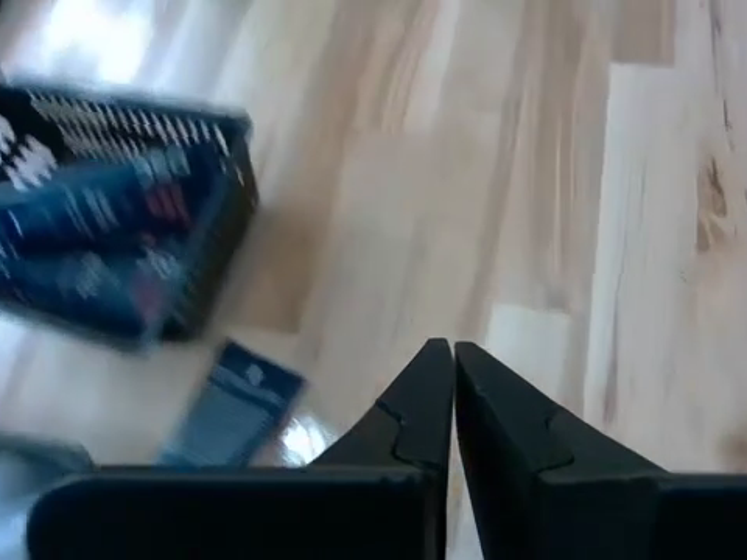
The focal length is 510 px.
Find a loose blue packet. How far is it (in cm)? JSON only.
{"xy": [234, 403], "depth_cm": 22.3}
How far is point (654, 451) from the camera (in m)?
0.202
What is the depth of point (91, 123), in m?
0.257
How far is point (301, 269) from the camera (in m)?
0.252
